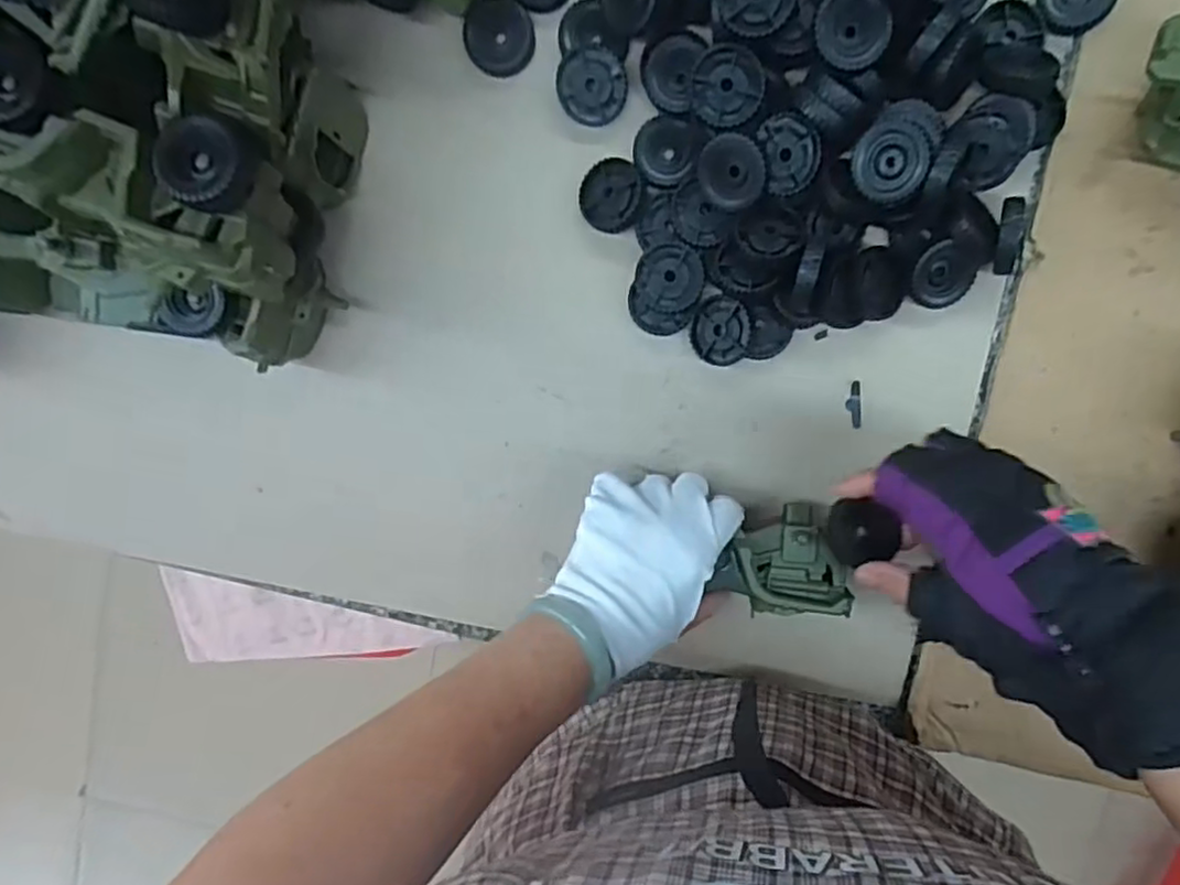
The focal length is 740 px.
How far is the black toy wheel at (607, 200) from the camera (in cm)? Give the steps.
Edges: (612, 157), (612, 234)
Actual size ≈ 5.0 cm
Size in the image = 234 - 157 = 77 px
Distance = focal length · actual size / size in the image = 740 · 5.0 / 77 = 48.1 cm
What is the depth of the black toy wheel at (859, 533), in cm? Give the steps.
Edges: (823, 533), (903, 533)
Actual size ≈ 4.7 cm
Size in the image = 903 - 823 = 80 px
Distance = focal length · actual size / size in the image = 740 · 4.7 / 80 = 43.5 cm
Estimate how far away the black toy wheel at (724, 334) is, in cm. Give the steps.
Edges: (720, 293), (720, 367)
Actual size ≈ 4.8 cm
Size in the image = 367 - 293 = 74 px
Distance = focal length · actual size / size in the image = 740 · 4.8 / 74 = 48.0 cm
